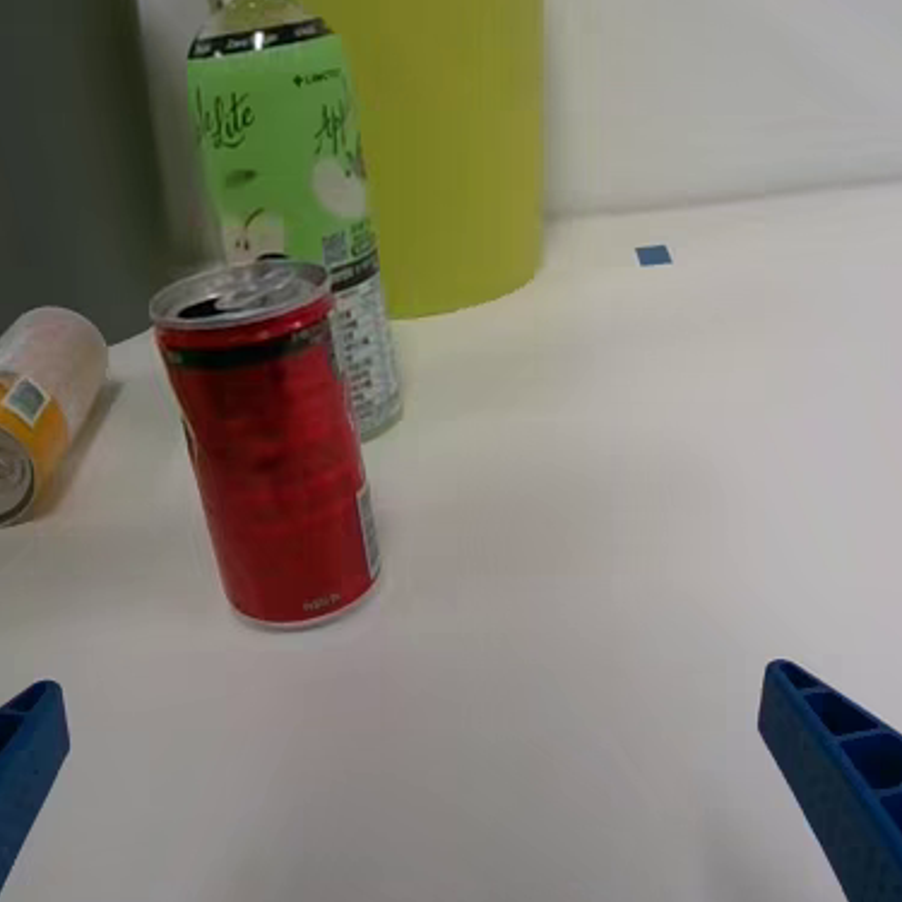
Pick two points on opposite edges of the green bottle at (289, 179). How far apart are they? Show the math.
True size ≈ 6.2 cm
Opposite edges: (206, 197), (364, 164)
Size in the image = sqrt((364 - 206)^2 + (197 - 164)^2) = 161 px
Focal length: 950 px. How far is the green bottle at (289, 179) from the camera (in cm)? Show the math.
Distance from the camera = focal length * true size / size in the image = 950 * 6.2 / 161 = 36.6 cm
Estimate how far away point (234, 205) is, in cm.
35.7
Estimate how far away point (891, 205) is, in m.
0.62
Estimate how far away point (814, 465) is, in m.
0.35
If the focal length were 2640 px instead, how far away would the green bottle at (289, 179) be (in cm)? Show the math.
Distance from the camera = focal length * true size / size in the image = 2640 * 6.2 / 161 = 101.7 cm
